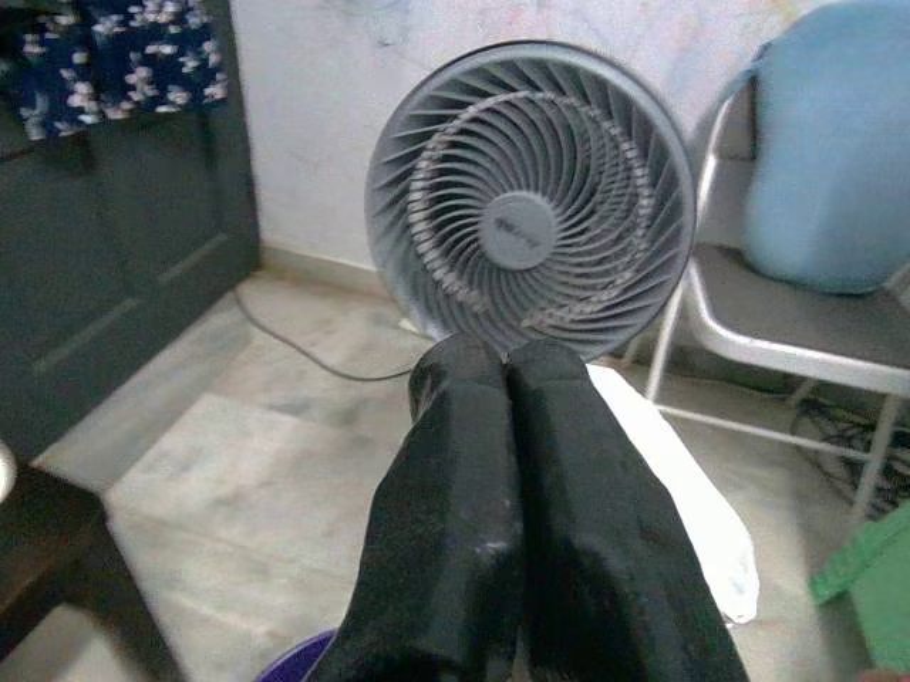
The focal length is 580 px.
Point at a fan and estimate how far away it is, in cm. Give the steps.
Pixel: (532, 191)
Edge pixels: (366, 186), (694, 208)
Apparent size = sqrt((694 - 366)^2 + (208 - 186)^2) = 329 px
Actual size: about 24.5 cm
Depth = focal length * actual size / apparent size = 580 * 24.5 / 329 = 43.2 cm
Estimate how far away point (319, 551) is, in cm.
92.1
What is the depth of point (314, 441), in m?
1.09
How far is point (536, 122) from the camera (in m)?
0.41
